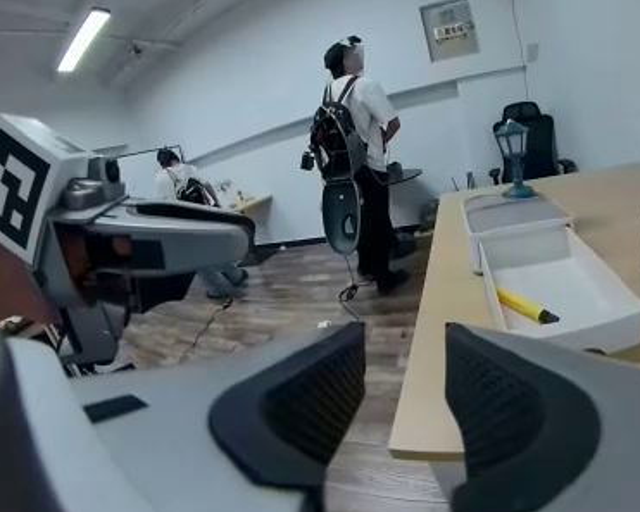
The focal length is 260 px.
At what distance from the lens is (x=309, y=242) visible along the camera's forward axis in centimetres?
322.8

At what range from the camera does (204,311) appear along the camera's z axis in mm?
2522

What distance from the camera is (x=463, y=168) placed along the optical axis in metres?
2.046

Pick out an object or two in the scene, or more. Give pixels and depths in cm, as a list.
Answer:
- box (608,326): 16.6 cm
- person (375,118): 136.6 cm
- screwdriver (525,305): 28.1 cm

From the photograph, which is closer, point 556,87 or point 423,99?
point 556,87

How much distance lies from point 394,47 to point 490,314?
2486 mm

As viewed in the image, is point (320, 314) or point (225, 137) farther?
point (225, 137)

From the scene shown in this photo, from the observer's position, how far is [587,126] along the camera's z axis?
0.866 meters

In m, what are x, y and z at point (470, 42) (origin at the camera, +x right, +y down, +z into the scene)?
(1.194, -1.836, 1.477)

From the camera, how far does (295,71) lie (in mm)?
2340

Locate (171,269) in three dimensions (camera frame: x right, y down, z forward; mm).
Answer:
(-90, 11, 160)

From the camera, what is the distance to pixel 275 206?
10.624 ft

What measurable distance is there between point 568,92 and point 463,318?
188.0 centimetres

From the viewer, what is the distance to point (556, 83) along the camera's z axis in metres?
1.057

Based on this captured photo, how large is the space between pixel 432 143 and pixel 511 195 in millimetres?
1940

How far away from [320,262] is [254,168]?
1444mm

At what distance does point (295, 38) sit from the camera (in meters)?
2.175

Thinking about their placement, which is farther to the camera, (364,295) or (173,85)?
(173,85)
